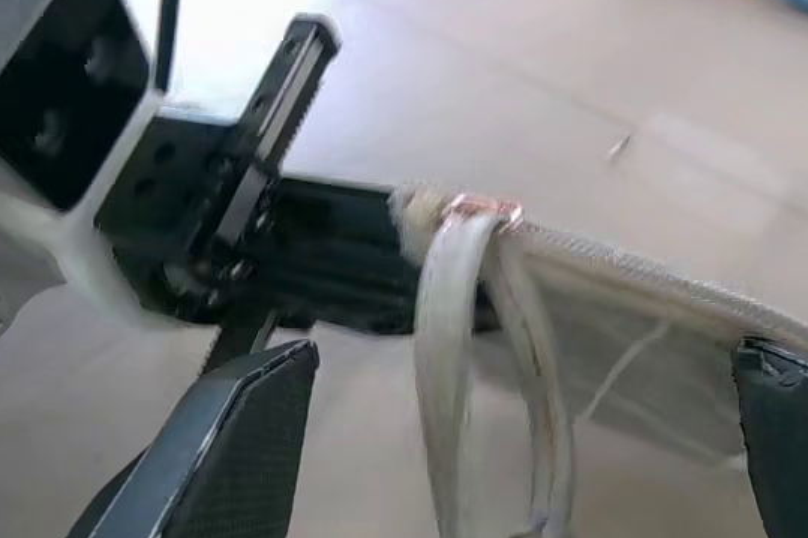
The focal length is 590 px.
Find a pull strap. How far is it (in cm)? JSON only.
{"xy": [472, 248], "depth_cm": 10.2}
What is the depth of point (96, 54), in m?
0.111
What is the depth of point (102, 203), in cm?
12.8
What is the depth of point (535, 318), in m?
0.109
